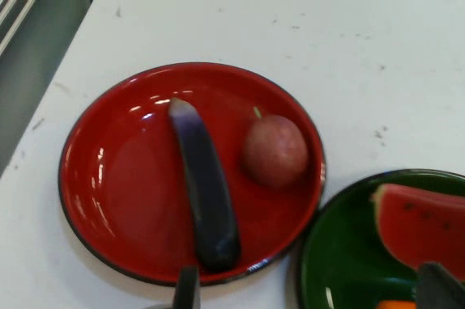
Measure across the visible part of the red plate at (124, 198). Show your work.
Real size ≈ 23.8 cm
Edge pixels: (59, 173), (323, 173)
Size in the image = 323 − 59 = 264 px
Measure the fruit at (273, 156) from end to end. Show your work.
Real size ≈ 6.1 cm
Edge pixels: (262, 183), (290, 120)
Size in the image = √((290 − 262)² + (183 − 120)²) = 69 px
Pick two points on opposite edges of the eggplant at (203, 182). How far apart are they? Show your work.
Real size ≈ 3.4 cm
Edge pixels: (187, 186), (225, 179)
Size in the image = √((225 − 187)² + (186 − 179)²) = 39 px
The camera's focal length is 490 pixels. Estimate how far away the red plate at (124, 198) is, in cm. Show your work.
Distance from the camera = focal length × real size / size in the image = 490 × 23.8 / 264 = 44.2 cm
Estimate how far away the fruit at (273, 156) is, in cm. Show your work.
Distance from the camera = focal length × real size / size in the image = 490 × 6.1 / 69 = 43.3 cm
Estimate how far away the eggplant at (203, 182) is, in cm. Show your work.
Distance from the camera = focal length × real size / size in the image = 490 × 3.4 / 39 = 42.7 cm
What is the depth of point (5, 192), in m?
0.481
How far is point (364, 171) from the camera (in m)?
0.475
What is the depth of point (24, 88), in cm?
84.0
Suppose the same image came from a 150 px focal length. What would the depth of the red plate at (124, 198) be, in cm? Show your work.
Distance from the camera = focal length × real size / size in the image = 150 × 23.8 / 264 = 13.5 cm
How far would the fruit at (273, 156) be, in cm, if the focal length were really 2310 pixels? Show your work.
Distance from the camera = focal length × real size / size in the image = 2310 × 6.1 / 69 = 204.2 cm
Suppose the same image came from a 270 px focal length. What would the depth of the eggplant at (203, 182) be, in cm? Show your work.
Distance from the camera = focal length × real size / size in the image = 270 × 3.4 / 39 = 23.5 cm
